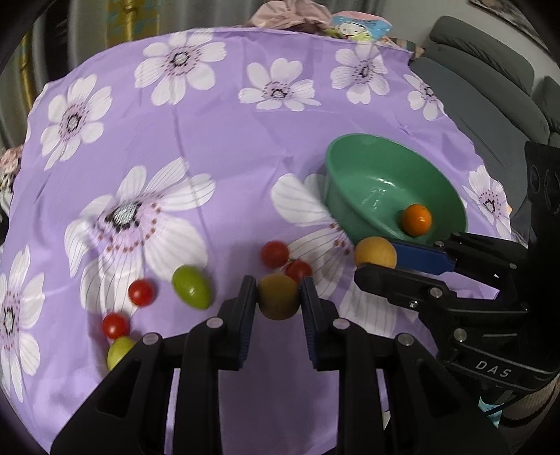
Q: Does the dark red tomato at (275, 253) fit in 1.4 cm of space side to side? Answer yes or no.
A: no
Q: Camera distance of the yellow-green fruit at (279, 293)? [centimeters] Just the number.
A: 10.8
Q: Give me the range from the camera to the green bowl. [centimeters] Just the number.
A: 31.7
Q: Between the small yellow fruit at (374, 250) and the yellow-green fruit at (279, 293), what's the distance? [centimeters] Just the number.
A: 5.8
